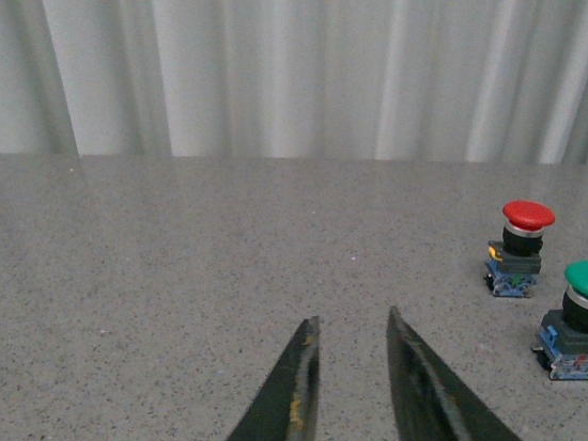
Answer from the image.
What's the camera's distance to pixel (316,163) (cm)?
Answer: 65.2
Along the viewing direction, how far away is pixel (482,381) (cm)?
Answer: 27.6
From the camera's point of view, is pixel (107,364) or pixel (304,258) farther away?
Answer: pixel (304,258)
Between pixel (107,364) and pixel (482,381), how far is it (cm)?
Answer: 25.6
How far back from the lens is pixel (526,320) (cm)?
Answer: 32.9
Work out how far pixel (411,290) is from the camera's viewpoint. Give it in cm.
Answer: 36.6
Pixel (186,314) — depth (cm)?
Answer: 34.1
